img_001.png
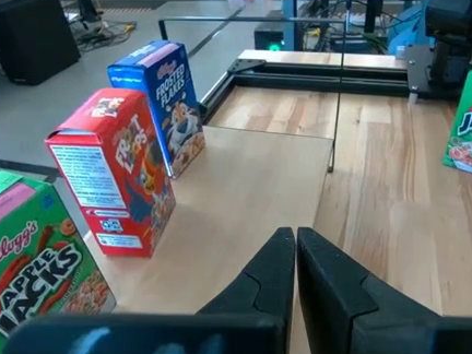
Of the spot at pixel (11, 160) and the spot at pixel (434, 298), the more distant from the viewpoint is the spot at pixel (11, 160).
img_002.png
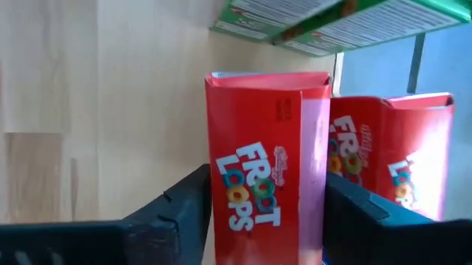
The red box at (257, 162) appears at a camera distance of 7 cm.
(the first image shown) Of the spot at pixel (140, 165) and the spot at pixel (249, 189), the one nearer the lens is the spot at pixel (140, 165).
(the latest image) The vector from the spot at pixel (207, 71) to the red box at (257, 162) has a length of 13 cm.
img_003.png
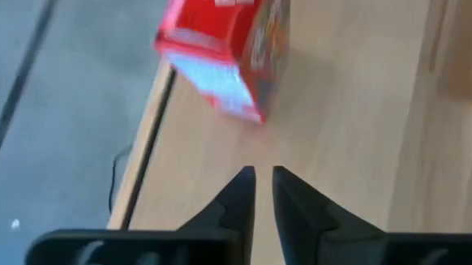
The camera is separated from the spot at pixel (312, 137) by 21 cm.
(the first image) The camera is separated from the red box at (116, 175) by 25 cm.
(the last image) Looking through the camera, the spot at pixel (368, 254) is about 4 cm away.
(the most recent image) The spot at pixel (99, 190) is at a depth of 122 cm.
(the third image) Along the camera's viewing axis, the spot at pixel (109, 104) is 130 cm out.
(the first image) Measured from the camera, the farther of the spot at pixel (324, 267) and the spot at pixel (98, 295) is the spot at pixel (98, 295).
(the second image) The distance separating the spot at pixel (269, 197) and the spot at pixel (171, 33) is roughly 15 cm.
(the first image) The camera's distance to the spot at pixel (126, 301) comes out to 28 cm.
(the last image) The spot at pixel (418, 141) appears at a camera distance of 23 cm.
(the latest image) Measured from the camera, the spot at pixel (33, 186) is 130 cm away.
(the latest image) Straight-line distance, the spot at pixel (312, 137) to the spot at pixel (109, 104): 129 cm.
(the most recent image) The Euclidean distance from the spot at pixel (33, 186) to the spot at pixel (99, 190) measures 37 cm.
